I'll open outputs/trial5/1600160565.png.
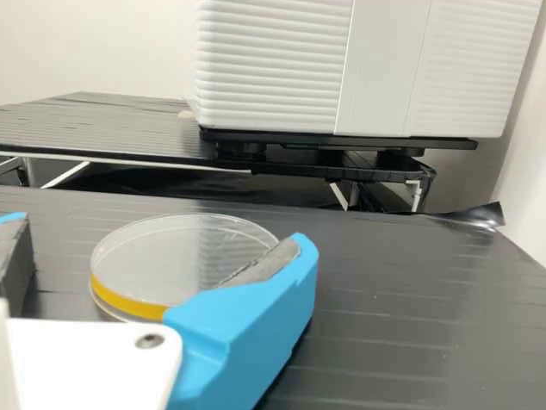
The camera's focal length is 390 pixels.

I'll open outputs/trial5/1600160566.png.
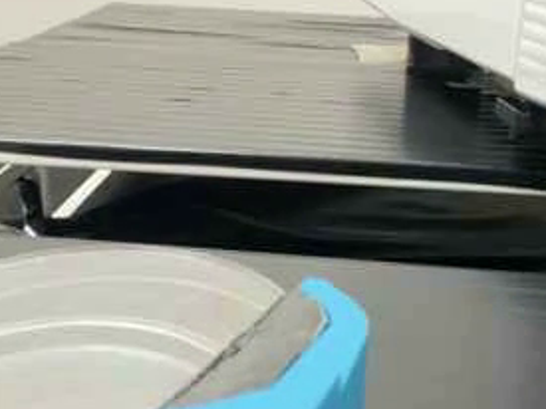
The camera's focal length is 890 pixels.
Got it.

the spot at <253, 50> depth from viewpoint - 811 mm.
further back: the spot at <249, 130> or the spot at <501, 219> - The spot at <501, 219>.
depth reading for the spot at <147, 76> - 673 mm.
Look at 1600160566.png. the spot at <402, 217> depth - 913 mm.
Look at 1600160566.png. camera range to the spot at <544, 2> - 390 mm.
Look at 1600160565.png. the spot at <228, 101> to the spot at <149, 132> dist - 232 mm.
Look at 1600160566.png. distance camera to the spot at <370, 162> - 469 mm.
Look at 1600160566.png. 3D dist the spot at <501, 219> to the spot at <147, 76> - 423 mm.
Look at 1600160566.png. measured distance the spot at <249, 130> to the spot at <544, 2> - 196 mm.
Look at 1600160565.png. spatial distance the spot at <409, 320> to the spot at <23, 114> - 674 mm.
